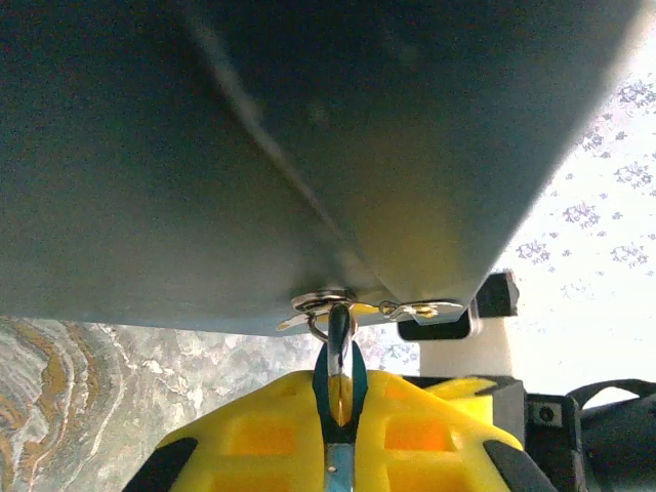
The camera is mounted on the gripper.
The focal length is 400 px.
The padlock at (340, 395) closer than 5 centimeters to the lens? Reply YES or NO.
NO.
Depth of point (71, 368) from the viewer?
10.3 centimeters.
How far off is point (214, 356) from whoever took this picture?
16.9 centimeters.
